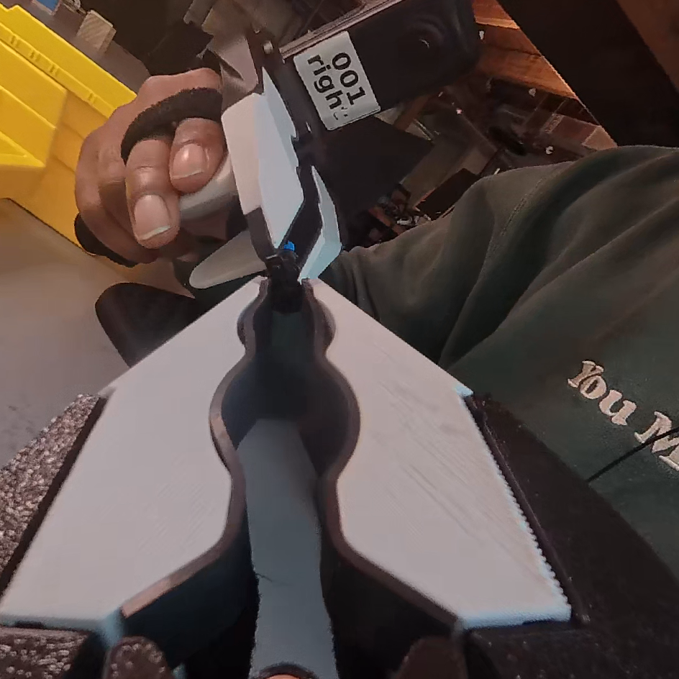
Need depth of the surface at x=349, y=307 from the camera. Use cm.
about 12.1cm
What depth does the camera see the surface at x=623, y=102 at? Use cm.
about 476.1cm
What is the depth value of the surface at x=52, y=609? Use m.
about 0.062m
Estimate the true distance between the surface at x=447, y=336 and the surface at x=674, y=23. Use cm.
about 516.3cm
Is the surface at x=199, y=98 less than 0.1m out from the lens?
no
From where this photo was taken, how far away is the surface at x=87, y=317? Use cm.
about 37.0cm
